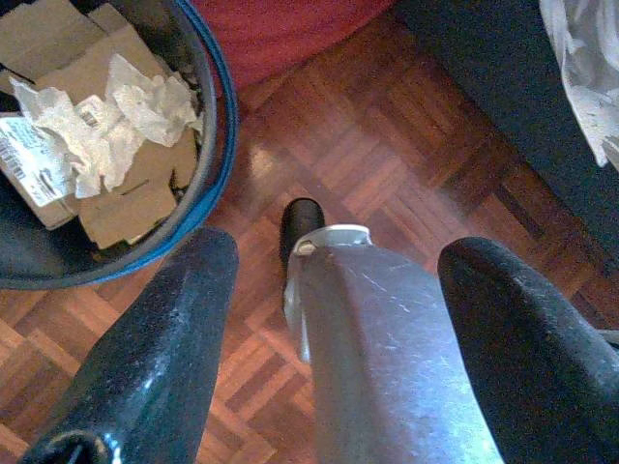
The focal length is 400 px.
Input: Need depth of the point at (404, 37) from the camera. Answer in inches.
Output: ~24.3 inches
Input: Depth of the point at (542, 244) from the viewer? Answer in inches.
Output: ~26.4 inches
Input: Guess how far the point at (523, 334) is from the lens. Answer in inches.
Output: ~2.6 inches
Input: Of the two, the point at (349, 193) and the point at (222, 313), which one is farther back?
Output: The point at (349, 193)
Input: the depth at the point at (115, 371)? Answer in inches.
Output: ~2.2 inches
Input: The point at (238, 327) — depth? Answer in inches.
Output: ~24.6 inches
